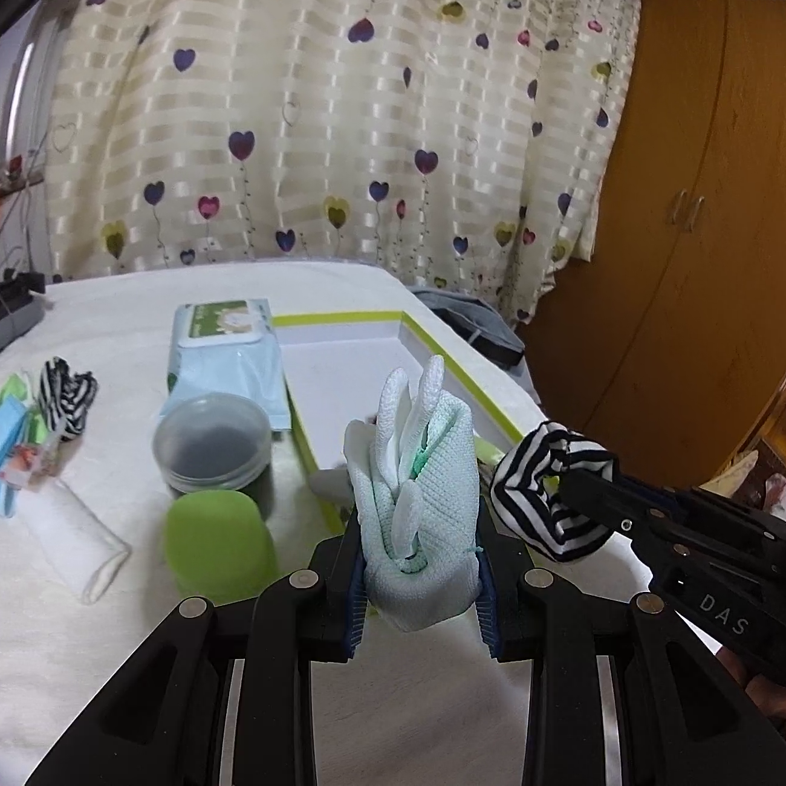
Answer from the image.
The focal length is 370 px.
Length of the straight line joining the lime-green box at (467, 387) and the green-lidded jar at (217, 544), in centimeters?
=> Best guess: 24.3 centimeters.
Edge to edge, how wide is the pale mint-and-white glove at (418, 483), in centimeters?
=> 3.4 centimeters or so.
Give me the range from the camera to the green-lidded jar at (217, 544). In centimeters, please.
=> Close to 13.3 centimeters.
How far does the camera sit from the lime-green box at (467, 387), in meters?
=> I'd estimate 0.326 meters.
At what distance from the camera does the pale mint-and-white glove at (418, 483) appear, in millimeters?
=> I'd estimate 93 millimeters.
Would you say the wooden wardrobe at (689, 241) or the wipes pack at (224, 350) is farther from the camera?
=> Probably the wooden wardrobe.
